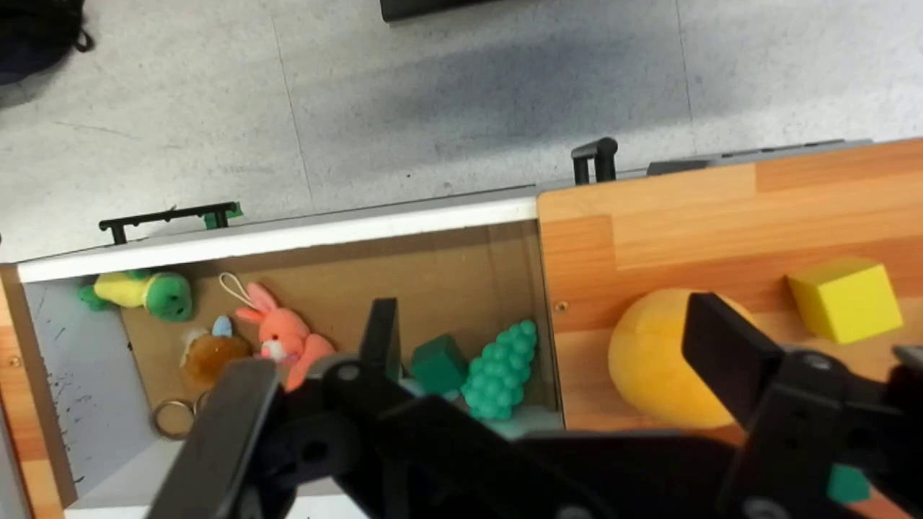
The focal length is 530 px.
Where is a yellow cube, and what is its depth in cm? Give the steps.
Location: (848, 302)
Endpoints: (832, 261), (858, 340)
Size in pixels = sqrt((858 - 832)^2 + (340 - 261)^2) = 83 px
Real size ≈ 3.8 cm
Distance = focal length * real size / size in pixels = 530 * 3.8 / 83 = 24.3 cm
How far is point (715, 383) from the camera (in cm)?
13.8
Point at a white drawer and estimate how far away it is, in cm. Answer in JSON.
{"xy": [288, 242], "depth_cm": 31.1}
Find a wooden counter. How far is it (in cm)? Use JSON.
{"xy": [663, 231], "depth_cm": 26.8}
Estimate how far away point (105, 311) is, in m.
0.40
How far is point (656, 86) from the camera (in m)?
0.78
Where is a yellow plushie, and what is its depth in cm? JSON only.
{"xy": [652, 365], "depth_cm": 22.8}
